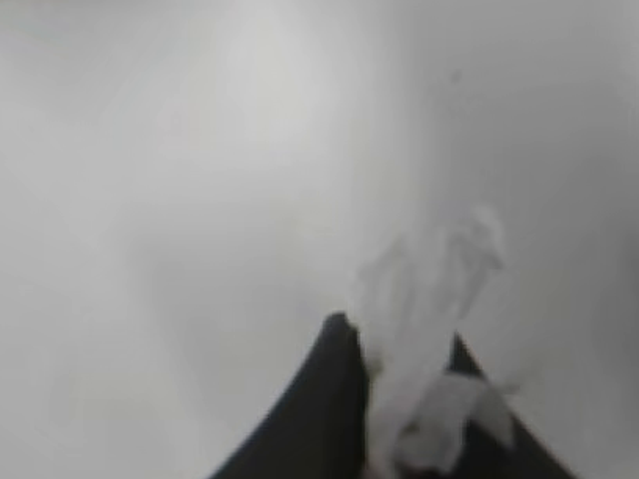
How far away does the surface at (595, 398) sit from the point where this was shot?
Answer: 19.6 cm
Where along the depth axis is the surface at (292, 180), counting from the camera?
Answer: 18.1 cm
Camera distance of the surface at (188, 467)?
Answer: 20.8 cm
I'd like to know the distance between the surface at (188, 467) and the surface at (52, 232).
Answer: 7.0 cm
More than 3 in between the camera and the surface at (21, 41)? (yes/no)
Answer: yes
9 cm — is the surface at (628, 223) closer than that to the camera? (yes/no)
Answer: no
